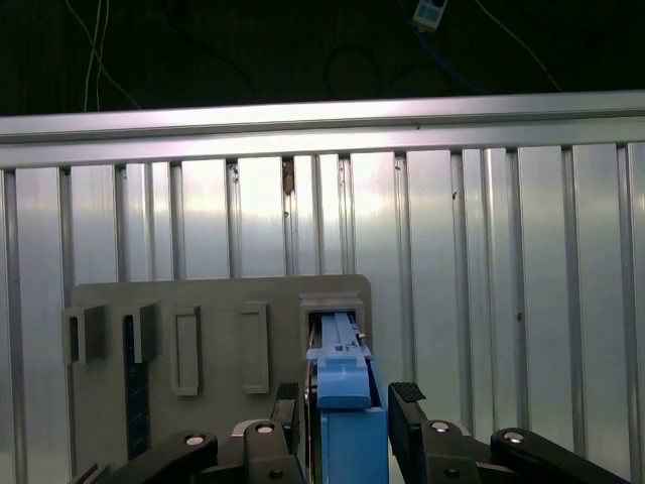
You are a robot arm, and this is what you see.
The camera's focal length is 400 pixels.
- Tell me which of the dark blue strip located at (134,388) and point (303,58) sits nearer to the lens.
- the dark blue strip located at (134,388)
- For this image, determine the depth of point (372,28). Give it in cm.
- 110.6 cm
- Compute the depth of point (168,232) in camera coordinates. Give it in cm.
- 28.2 cm
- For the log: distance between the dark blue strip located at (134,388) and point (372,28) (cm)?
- 113.1 cm
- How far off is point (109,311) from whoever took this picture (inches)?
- 10.8 in
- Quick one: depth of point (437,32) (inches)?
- 43.5 in
